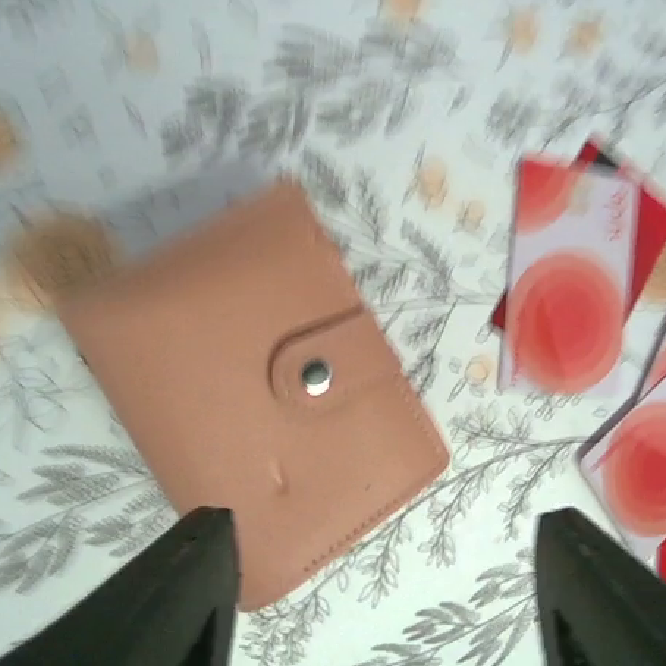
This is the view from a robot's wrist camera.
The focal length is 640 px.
Q: If the red blot at (566,305) were dragged vertically to the bottom of the photo, would the bottom-right quarter contain it?
(a) yes (b) no
A: a
Q: With the gripper at the image centre, which of its sides is less likely to bump the red card at (656,219), left or right?
(a) right (b) left
A: b
Q: Dragging the red card at (656,219) to the left in the image: toward the centre or away from the centre?
(a) away from the centre (b) toward the centre
A: b
